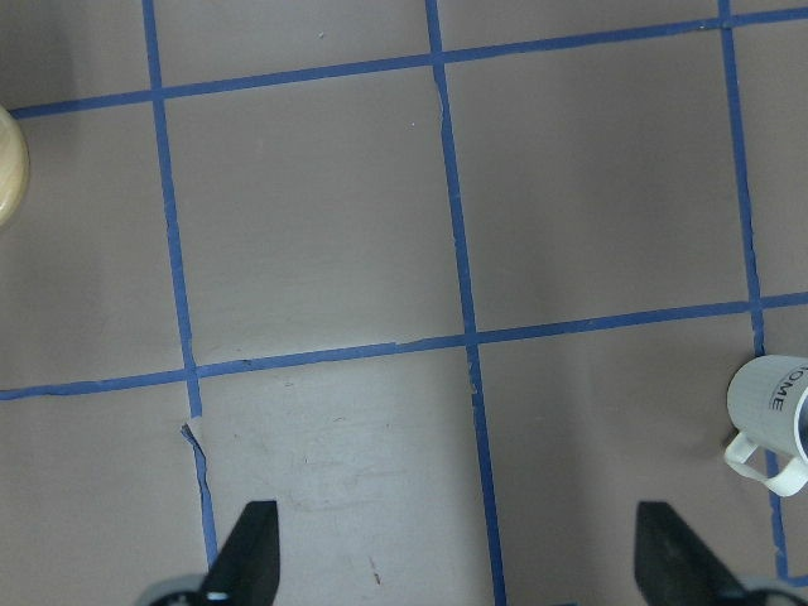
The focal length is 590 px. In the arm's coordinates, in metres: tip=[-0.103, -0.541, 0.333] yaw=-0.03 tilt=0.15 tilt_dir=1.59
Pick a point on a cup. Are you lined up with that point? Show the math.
Cup: pixel (766, 394)
Spot straight below the gripper: (429, 385)
Gap right in the picture ~ 0.250 m
Gap up in the picture ~ -0.005 m
Picture right, in the arm's axes = (cos(yaw), sin(yaw)) = (cos(-0.03), sin(-0.03)) = (1.000, -0.030)
Picture up, in the arm's axes = (-sin(yaw), cos(yaw)) = (0.030, 1.000)
Move = gap right * picture right + gap up * picture up = 0.250 * (1.000, -0.030) + (-0.005) * (0.030, 1.000) = (0.250, -0.013) m
Goal = tip + move = (-0.103, -0.541) + (0.250, -0.013) = (0.147, -0.554) m
Length of the move = sqrt(0.250**2 + (-0.013)**2) = 0.250 m
Lined up (within 0.02 m)? 0.250 >= 0.02, so no
